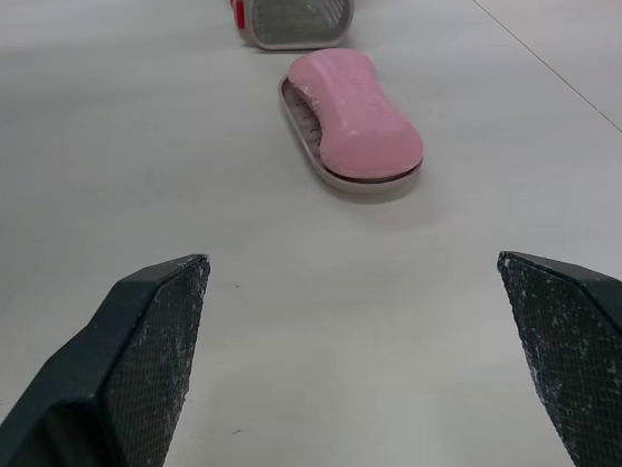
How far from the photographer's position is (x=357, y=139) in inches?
8.45

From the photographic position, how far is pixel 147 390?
0.067m

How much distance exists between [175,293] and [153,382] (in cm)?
1.7

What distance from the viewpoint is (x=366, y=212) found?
0.224 metres

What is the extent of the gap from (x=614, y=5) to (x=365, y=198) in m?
0.392

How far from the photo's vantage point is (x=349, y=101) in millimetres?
231

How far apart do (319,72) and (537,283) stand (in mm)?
196

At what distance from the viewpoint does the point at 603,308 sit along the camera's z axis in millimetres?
68

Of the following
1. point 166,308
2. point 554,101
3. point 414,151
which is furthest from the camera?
point 554,101

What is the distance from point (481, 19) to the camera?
1.244 feet

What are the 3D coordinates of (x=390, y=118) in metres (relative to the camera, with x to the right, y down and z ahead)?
(0.041, -0.059, 0.225)

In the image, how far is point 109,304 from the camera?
0.069 m

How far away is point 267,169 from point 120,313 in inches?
7.10

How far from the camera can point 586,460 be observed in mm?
71

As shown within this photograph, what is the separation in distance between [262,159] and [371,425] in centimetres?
15.4

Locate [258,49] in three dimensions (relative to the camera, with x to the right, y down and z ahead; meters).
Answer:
(-0.039, -0.136, 0.325)

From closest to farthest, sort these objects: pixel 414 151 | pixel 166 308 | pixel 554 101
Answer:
pixel 166 308 < pixel 414 151 < pixel 554 101

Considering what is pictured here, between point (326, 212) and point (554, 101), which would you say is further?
point (554, 101)

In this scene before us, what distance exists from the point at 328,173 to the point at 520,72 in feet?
0.679

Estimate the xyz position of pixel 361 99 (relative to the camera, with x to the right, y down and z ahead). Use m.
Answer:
(0.027, -0.071, 0.233)

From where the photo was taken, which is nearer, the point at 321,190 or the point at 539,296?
the point at 539,296

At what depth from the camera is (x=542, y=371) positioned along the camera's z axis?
0.085 metres

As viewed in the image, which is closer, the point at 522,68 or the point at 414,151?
the point at 414,151
